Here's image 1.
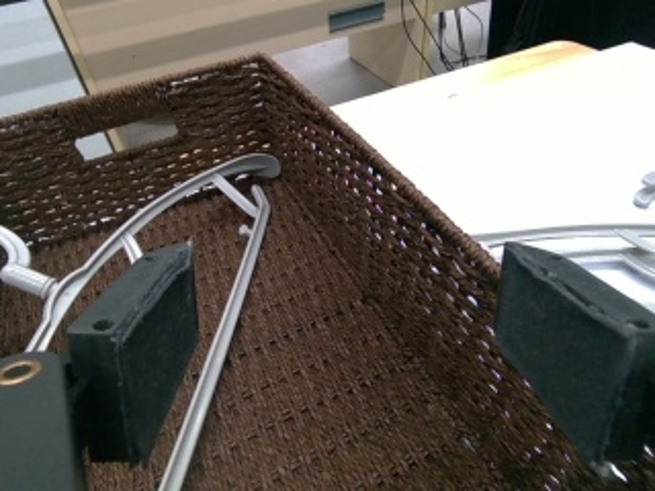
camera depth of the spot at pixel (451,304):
213 mm
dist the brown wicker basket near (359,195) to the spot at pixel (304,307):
90 mm
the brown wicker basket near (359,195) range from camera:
273 mm
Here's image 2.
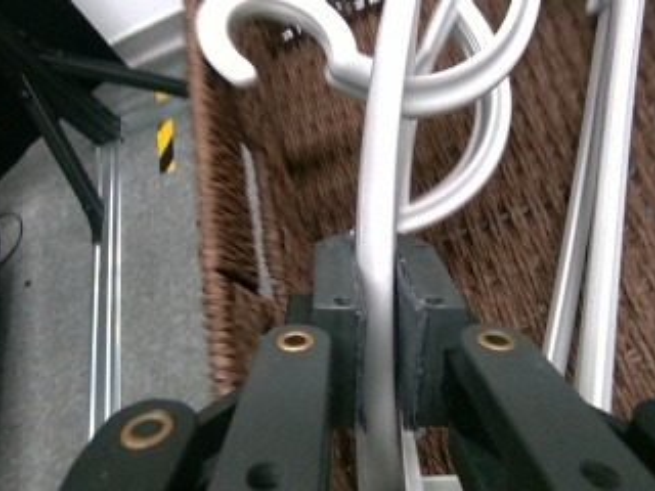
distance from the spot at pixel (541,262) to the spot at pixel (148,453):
201 mm
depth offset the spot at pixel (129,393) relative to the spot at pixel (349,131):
654 mm
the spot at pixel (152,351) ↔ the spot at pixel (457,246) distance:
884 mm
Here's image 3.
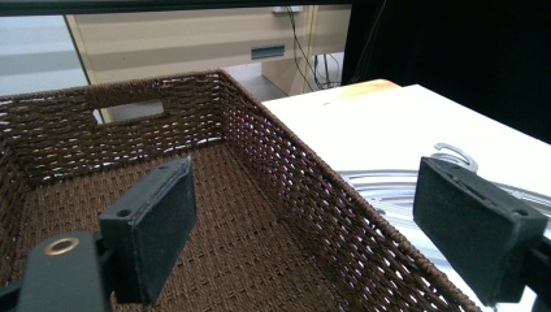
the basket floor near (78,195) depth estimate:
333 mm
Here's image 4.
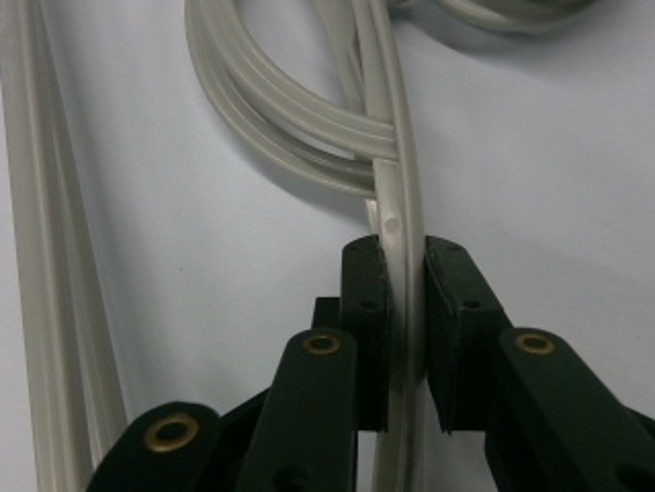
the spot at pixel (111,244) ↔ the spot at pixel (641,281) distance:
142 mm
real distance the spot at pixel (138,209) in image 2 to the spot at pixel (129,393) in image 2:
461 mm
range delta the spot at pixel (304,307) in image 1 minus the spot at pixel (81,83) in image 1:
-895 mm
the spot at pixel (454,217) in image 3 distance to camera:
80 mm
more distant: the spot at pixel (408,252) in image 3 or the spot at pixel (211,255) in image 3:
the spot at pixel (211,255) in image 3
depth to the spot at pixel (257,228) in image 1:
359 mm
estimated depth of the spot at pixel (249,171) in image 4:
127 mm
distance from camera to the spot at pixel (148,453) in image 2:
54 mm
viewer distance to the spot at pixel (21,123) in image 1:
311 mm
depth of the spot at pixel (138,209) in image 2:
1138 mm
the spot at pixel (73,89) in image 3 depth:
311 mm
